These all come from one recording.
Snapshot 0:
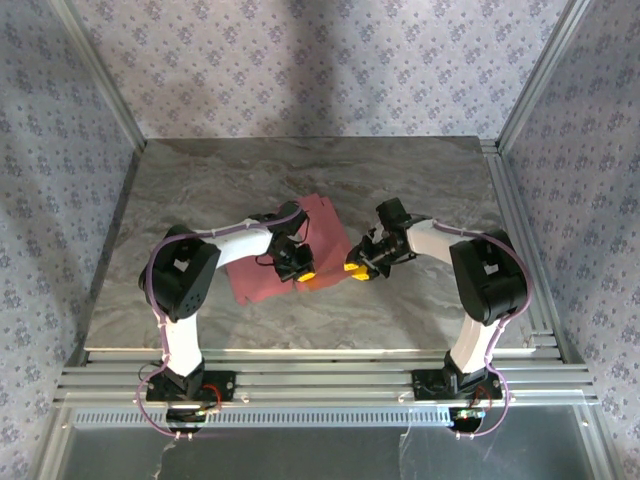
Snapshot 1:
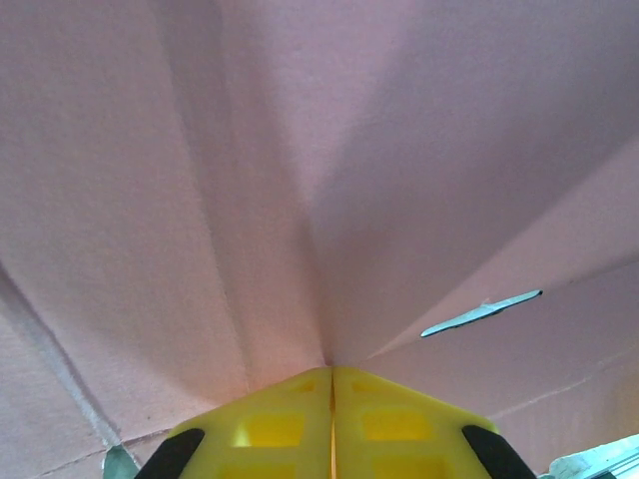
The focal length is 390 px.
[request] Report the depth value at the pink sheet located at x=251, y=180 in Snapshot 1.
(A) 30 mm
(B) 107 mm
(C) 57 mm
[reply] (C) 57 mm
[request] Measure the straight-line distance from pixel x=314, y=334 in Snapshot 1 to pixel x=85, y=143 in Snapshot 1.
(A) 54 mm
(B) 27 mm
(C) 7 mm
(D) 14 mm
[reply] (A) 54 mm
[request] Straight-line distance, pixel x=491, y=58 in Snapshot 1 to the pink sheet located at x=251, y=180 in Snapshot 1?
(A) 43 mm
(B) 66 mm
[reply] (A) 43 mm
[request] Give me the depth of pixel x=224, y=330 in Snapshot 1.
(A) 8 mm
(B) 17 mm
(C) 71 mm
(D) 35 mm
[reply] (C) 71 mm
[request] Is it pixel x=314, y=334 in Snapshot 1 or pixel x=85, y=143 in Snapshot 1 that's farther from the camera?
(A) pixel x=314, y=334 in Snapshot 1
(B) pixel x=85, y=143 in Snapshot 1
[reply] (A) pixel x=314, y=334 in Snapshot 1
